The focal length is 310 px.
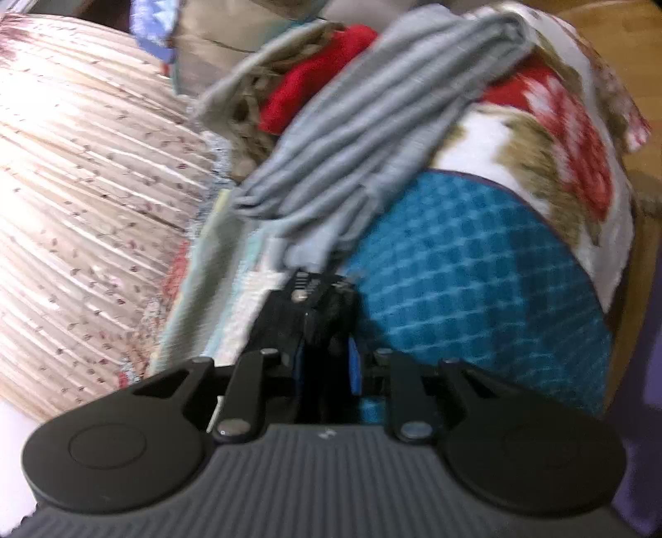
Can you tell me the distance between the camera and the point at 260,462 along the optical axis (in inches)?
1.83

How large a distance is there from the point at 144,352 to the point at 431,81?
4.213 ft

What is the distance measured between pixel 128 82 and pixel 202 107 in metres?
1.265

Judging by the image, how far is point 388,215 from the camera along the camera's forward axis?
180mm

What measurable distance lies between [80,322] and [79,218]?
508 millimetres

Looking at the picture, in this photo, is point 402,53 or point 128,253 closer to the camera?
point 402,53

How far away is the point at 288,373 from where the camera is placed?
90 mm

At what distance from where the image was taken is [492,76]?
0.137 metres

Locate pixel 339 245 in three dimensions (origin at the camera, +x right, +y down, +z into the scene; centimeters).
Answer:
(0.7, -1.5, 19.5)

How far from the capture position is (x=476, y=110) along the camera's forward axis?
144mm

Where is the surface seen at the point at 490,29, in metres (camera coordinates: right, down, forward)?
(0.101, -0.149, 0.128)

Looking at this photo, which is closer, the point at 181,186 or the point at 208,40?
the point at 208,40

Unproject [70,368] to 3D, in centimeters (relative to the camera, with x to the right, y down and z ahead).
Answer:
(-134.2, 51.8, 113.8)

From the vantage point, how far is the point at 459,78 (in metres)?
0.145

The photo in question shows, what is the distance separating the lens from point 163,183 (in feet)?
4.068

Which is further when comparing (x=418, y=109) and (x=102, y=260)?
(x=102, y=260)

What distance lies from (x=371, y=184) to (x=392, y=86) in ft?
0.223

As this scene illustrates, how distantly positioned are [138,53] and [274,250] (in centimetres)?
155.9

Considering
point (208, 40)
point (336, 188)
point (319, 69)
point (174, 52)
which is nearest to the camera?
point (336, 188)

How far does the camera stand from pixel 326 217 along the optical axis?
0.647 ft

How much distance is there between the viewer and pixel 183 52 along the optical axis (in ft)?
1.929

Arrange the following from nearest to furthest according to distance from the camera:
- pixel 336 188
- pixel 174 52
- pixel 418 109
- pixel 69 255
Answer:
1. pixel 418 109
2. pixel 336 188
3. pixel 174 52
4. pixel 69 255

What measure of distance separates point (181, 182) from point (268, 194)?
50.25 inches
